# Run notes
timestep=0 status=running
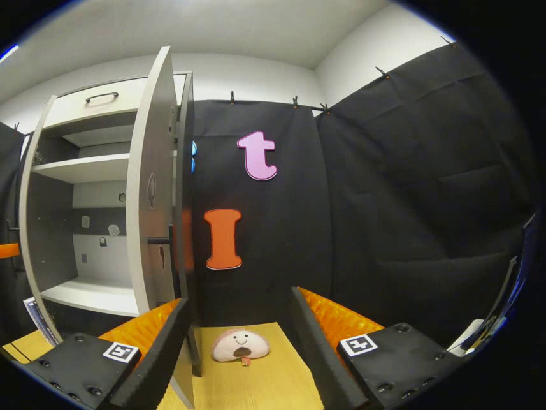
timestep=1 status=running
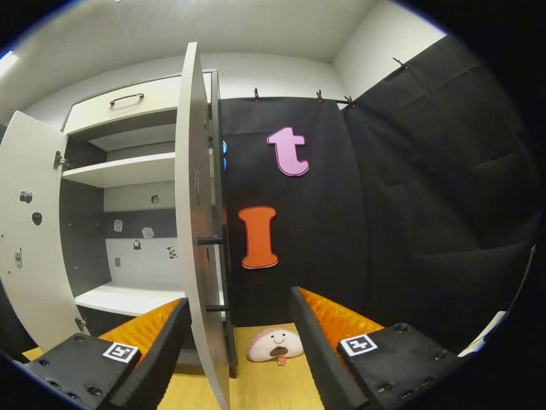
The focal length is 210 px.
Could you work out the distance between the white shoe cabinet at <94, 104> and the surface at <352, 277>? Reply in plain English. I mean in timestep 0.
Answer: Taking depth into account, the white shoe cabinet at <94, 104> and the surface at <352, 277> are 1321 mm apart.
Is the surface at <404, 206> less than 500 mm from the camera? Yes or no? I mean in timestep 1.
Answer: no
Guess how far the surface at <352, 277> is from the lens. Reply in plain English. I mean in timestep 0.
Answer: The depth of the surface at <352, 277> is 921 mm.
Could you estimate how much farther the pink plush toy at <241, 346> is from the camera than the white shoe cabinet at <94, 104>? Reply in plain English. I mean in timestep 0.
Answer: Depth-wise, the pink plush toy at <241, 346> exceeds the white shoe cabinet at <94, 104> by 245 mm.
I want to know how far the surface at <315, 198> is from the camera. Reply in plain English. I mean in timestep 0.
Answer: The depth of the surface at <315, 198> is 1079 mm.
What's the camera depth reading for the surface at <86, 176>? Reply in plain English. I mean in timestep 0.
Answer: Looking through the camera, the surface at <86, 176> is about 477 mm away.
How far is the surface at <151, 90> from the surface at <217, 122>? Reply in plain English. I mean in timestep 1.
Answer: The distance of the surface at <151, 90> from the surface at <217, 122> is about 266 mm.
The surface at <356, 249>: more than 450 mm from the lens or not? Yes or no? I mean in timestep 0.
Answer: yes
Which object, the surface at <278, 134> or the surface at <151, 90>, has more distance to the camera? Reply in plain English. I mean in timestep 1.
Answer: Checking the surface at <278, 134> against the surface at <151, 90>, the farther from the camera turns out to be the surface at <278, 134>.
